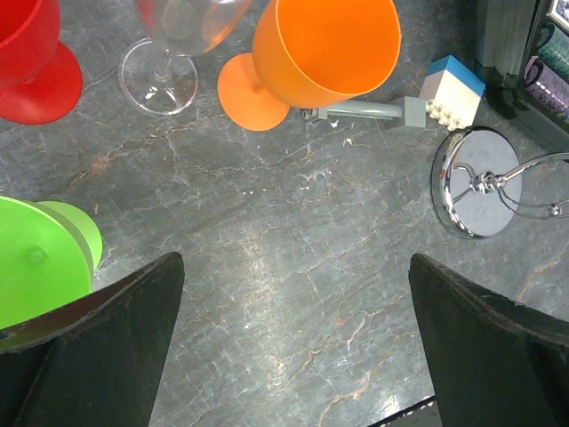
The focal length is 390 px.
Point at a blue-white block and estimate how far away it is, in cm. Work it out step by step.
Location: (452, 86)
Edges: (427, 74), (475, 113)
Size in the image = √((475 - 427)² + (113 - 74)²) = 62 px
Physical size ≈ 7.3 cm
Depth = focal length × physical size / size in the image = 390 × 7.3 / 62 = 45.9 cm
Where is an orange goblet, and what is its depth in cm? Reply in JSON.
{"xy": [326, 44], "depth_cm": 28.5}
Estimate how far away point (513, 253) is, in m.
0.542
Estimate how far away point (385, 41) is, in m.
0.248
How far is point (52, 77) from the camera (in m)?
0.300
